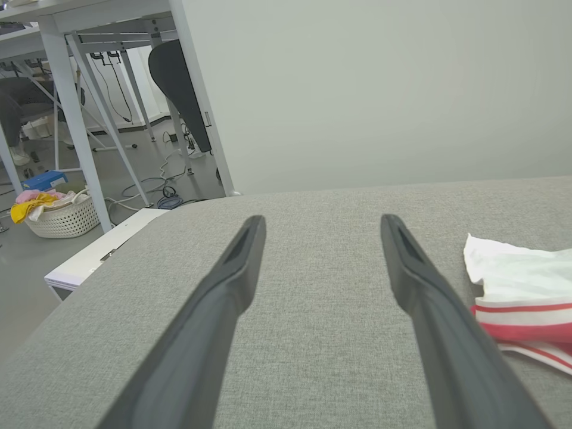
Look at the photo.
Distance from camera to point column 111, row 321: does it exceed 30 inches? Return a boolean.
False

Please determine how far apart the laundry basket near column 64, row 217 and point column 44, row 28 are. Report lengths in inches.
27.1 inches.

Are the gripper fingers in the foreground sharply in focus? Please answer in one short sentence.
No, the gripper fingers appear somewhat blurred.

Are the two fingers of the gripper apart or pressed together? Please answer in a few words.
They are apart.

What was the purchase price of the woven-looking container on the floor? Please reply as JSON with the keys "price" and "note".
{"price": null, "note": "The purchase price cannot be determined from the photo."}

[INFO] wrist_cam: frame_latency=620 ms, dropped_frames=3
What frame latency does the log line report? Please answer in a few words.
620 ms

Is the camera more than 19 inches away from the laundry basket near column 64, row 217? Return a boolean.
True

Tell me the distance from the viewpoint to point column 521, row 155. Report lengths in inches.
23.1 inches.

